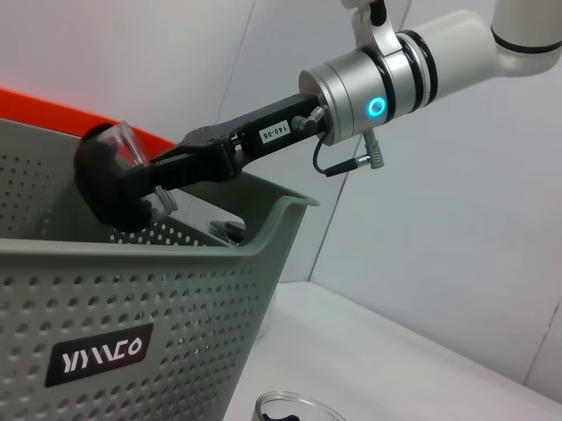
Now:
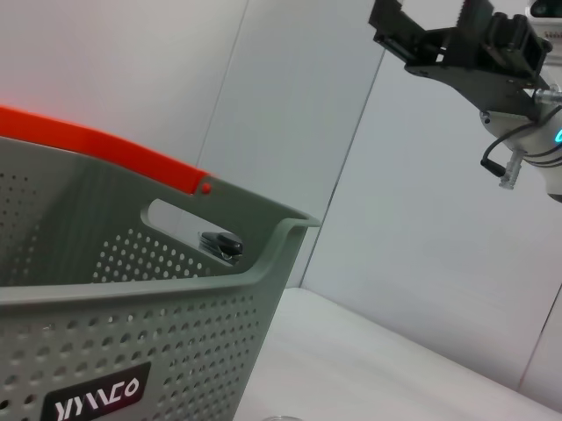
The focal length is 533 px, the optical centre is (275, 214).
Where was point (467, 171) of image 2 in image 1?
[473, 165]
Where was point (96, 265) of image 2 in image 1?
hidden
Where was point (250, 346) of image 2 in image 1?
[250, 320]
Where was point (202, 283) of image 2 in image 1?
[201, 251]
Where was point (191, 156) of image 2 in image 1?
hidden
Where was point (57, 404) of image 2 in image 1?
[64, 356]
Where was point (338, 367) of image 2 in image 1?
[342, 355]
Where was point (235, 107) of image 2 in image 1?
[242, 99]
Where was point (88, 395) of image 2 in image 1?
[93, 349]
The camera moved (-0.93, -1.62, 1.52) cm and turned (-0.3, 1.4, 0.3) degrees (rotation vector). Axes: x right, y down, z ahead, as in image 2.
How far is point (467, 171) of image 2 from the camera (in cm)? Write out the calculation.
Same point in image 1: (473, 165)
Lens distortion: small
Without the rotation = (473, 165) rotated by (0.3, -1.4, -0.3) degrees = (458, 162)
Shift in x = 458 - 467 = -9 px, too small to triangulate
Depth ≈ 86.8 cm
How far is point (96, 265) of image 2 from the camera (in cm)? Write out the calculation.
Same point in image 1: hidden, so can't triangulate
Depth ≈ 48.7 cm
